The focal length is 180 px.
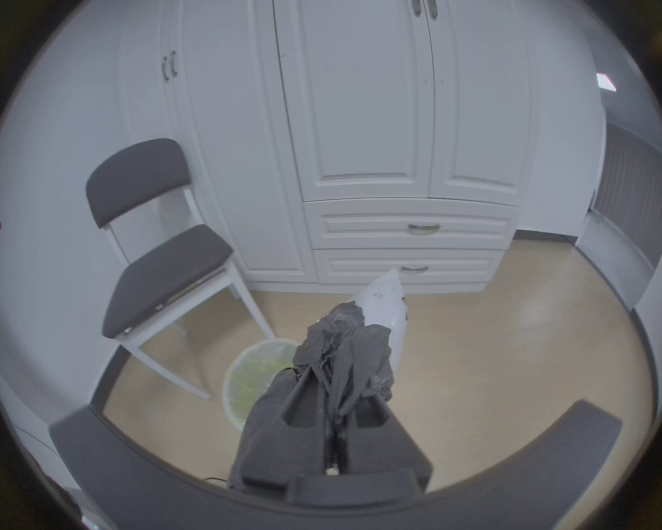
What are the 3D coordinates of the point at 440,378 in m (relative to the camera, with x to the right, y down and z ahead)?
(0.360, 0.373, 0.473)

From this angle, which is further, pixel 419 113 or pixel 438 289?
pixel 438 289

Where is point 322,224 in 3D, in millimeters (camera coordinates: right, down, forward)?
(-28, -139, 605)

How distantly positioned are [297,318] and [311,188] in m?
0.523

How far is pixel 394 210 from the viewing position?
53.8 cm

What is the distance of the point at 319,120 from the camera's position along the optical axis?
0.403m

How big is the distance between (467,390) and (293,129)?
959mm

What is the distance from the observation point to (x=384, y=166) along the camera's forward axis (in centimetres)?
46.3

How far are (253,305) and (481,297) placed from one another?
0.973 meters

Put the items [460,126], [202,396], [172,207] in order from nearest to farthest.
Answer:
[460,126], [202,396], [172,207]

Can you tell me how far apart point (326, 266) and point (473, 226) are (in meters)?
0.579

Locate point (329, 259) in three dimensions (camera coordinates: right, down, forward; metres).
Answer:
(-0.005, -0.024, 0.699)

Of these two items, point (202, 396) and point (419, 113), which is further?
point (202, 396)

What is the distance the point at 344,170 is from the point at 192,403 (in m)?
0.960

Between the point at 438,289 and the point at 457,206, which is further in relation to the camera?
the point at 438,289

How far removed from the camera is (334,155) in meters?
0.463

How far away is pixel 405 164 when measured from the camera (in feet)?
1.475

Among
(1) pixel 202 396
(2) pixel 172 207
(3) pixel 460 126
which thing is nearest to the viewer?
(3) pixel 460 126

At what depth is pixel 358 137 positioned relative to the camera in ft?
1.385

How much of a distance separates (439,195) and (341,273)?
1.523ft

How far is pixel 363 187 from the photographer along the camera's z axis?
0.511 meters

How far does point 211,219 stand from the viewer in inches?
25.27

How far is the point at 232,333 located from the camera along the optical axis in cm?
70.0
